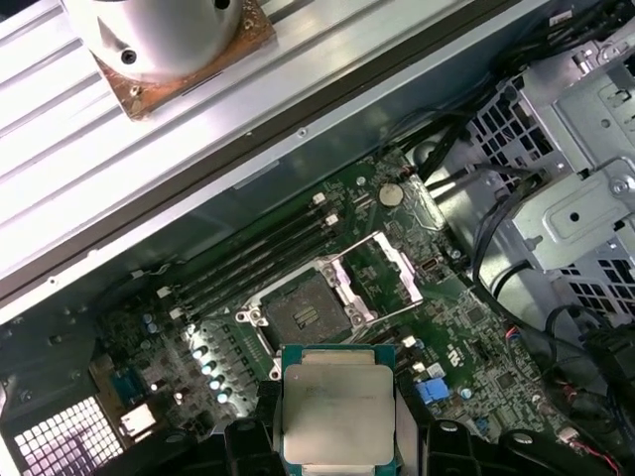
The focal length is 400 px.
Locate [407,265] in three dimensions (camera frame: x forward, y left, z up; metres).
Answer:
(0.326, -0.076, -0.019)

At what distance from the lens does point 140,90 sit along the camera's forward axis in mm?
355

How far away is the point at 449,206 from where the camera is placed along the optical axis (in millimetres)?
348

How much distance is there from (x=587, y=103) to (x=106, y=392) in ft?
1.319

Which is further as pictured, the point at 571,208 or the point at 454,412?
the point at 454,412

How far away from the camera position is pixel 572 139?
25.5 centimetres

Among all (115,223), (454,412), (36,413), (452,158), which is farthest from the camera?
(452,158)

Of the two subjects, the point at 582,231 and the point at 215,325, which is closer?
the point at 582,231

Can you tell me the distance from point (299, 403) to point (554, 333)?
255mm

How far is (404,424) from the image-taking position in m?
0.132

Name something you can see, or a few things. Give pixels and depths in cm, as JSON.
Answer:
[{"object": "cpu cover", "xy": [382, 275], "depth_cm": 33.0}]

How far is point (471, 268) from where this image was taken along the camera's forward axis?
12.80 inches

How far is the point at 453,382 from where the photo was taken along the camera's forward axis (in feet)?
1.061

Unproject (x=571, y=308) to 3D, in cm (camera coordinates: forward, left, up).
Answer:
(34.1, -22.4, -5.8)

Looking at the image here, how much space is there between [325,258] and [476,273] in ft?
0.393

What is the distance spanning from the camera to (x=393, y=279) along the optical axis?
33.0cm

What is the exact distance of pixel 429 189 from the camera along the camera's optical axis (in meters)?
0.348

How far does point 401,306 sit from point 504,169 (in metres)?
0.142
